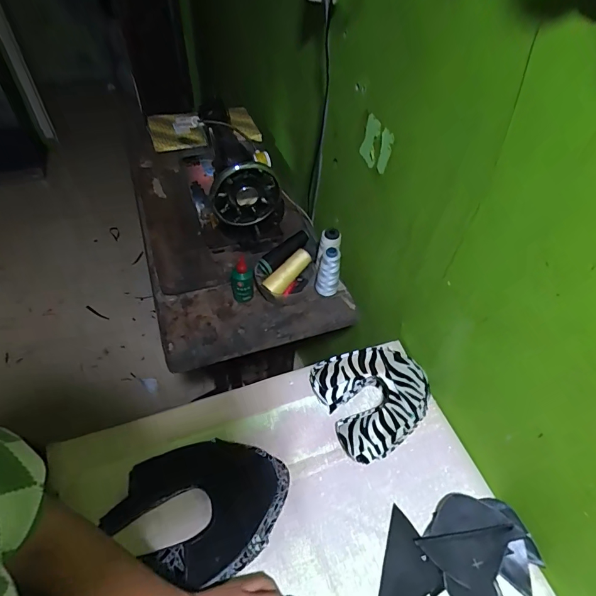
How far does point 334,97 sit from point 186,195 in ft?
1.608

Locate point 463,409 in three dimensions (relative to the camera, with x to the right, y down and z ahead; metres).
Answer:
(0.261, 0.176, 0.638)

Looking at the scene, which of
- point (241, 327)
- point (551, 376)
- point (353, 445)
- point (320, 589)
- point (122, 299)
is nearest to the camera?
point (551, 376)

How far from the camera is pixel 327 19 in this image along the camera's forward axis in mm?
721

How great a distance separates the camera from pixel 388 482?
0.618 metres

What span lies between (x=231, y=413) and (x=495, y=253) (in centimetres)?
46.7

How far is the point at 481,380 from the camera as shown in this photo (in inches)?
23.02

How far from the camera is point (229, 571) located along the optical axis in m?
0.523

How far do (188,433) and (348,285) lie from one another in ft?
1.531

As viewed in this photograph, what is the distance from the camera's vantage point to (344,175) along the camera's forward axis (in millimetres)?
906

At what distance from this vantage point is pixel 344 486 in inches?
24.12

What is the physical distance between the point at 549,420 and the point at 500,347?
101 millimetres

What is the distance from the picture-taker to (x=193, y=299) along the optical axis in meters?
0.838

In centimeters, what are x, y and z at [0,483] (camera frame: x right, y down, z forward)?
(-20.8, 12.9, 28.2)

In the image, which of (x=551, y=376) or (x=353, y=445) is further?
(x=353, y=445)

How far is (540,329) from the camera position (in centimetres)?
45.8

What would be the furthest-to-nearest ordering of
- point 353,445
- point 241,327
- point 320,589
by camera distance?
point 241,327
point 353,445
point 320,589

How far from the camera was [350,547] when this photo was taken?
22.08 inches

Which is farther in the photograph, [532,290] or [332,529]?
[332,529]

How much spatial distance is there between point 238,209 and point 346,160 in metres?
0.264

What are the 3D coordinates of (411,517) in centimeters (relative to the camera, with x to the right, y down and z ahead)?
(16.5, 31.8, 58.6)

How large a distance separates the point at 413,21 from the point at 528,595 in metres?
0.835
